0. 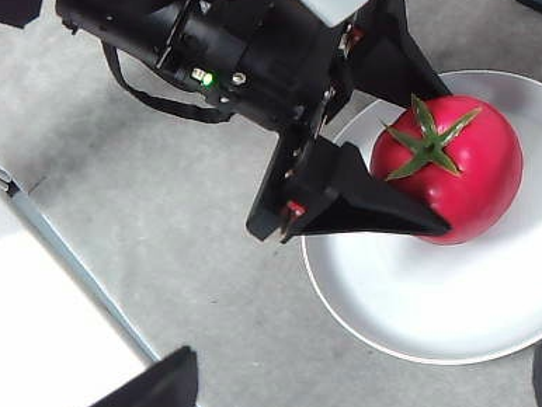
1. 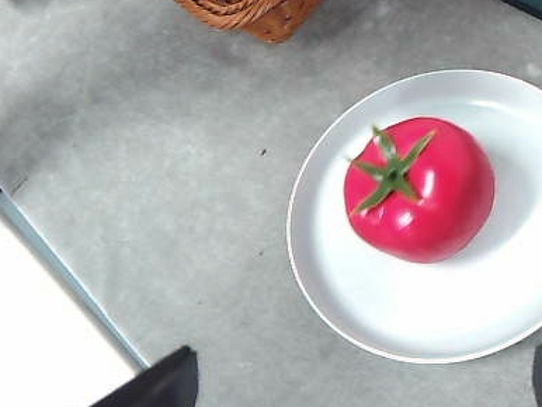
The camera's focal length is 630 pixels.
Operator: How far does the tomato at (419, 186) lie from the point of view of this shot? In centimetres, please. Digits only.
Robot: 32.4
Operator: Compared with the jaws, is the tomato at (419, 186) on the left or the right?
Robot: right
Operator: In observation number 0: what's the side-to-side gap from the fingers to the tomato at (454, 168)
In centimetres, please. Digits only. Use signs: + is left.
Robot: -4.3
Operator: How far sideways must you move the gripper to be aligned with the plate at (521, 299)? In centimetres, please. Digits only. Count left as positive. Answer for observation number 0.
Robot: -8.5
